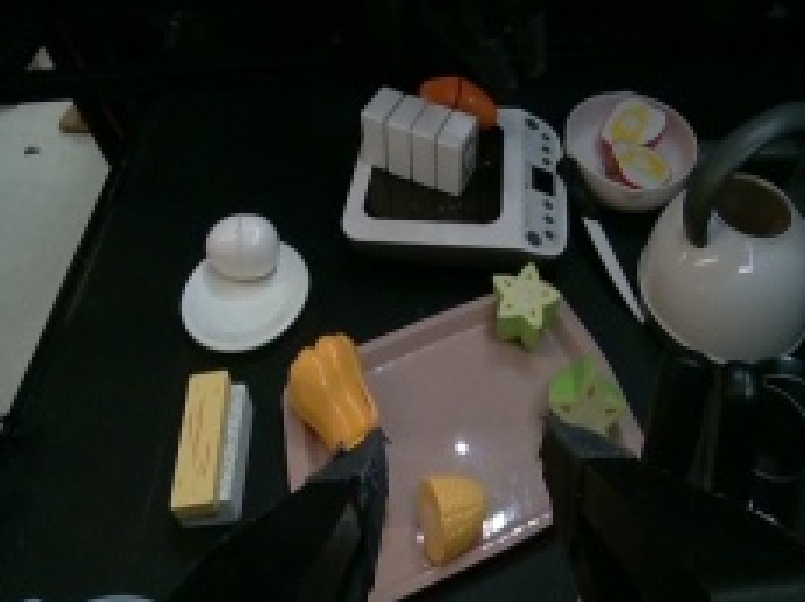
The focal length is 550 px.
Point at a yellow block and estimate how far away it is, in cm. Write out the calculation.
Location: (201, 460)
Opposite edges: (181, 442), (223, 446)
Apparent size = √((223 − 181)² + (446 − 442)²) = 42 px
Physical size ≈ 2.8 cm
Depth = focal length × physical size / apparent size = 550 × 2.8 / 42 = 36.7 cm
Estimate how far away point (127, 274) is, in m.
0.486
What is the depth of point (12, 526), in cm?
36.5
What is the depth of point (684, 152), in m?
0.491
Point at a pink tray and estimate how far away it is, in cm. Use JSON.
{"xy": [453, 397], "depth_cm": 39.9}
